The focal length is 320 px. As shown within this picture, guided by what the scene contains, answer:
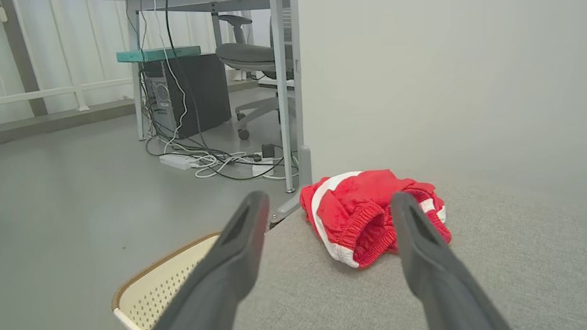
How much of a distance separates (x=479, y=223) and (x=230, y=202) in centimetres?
100.1

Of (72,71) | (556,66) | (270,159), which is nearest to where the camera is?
(556,66)

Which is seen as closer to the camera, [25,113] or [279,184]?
[279,184]

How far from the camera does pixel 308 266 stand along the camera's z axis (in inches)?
12.86

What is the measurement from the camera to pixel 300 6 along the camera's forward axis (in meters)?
0.89

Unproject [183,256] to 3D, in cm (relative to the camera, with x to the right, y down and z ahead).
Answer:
(-23.9, 20.4, 73.3)

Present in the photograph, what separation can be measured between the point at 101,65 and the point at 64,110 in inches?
16.72

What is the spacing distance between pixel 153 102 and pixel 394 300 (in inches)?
76.03

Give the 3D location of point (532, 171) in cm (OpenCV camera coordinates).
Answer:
(53.9, 1.3, 65.6)

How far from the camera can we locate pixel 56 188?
5.161ft

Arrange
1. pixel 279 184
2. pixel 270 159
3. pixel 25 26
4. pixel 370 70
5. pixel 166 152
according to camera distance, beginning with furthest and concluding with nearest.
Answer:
pixel 25 26
pixel 166 152
pixel 270 159
pixel 279 184
pixel 370 70

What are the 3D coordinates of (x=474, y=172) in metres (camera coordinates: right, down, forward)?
(0.440, 0.018, 0.729)

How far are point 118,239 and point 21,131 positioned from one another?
181.3 cm

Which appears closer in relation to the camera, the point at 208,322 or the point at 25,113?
the point at 208,322

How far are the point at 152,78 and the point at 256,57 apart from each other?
0.58m

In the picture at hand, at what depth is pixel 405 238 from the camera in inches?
3.25

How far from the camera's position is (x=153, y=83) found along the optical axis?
1.87m

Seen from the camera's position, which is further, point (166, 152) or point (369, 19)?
point (166, 152)

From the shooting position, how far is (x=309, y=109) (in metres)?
0.99

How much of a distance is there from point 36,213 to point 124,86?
159.8 centimetres

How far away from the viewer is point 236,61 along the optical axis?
1837mm

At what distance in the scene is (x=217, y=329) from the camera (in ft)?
0.23

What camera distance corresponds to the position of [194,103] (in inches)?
77.31
